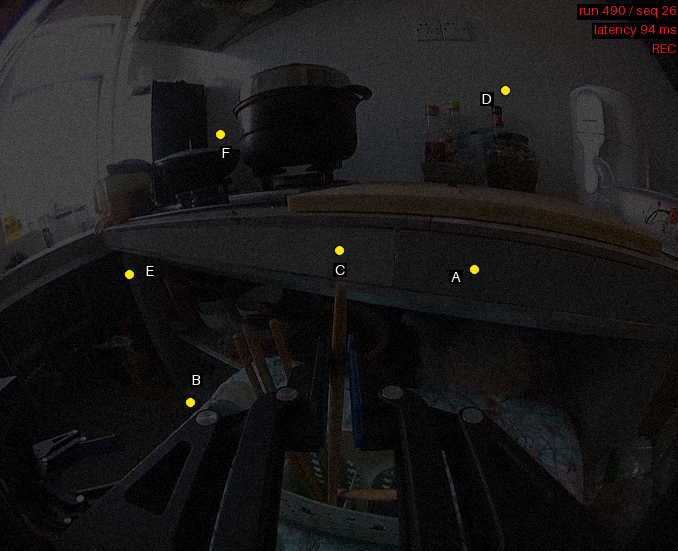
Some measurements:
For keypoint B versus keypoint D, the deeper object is keypoint B.
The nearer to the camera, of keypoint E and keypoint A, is keypoint A.
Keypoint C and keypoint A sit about 13.2 cm from each other.
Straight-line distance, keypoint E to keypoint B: 60.7 cm.
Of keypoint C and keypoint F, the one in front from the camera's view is keypoint C.
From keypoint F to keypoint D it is 115.4 cm.
